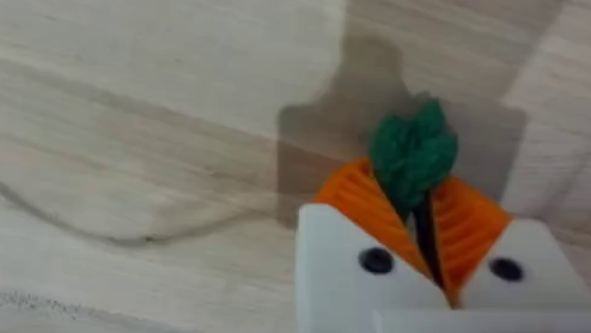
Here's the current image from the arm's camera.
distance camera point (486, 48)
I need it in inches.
Approximately 6.7in.

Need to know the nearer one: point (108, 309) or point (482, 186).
Point (482, 186).

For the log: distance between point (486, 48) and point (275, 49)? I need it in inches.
Approximately 3.2in.

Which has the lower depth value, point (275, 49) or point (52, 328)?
Point (275, 49).

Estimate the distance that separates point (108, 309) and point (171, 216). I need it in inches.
Approximately 3.3in.

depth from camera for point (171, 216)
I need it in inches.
Approximately 8.5in.

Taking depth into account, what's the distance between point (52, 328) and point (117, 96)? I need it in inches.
Approximately 6.6in.

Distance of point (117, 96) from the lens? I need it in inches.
Approximately 7.1in.

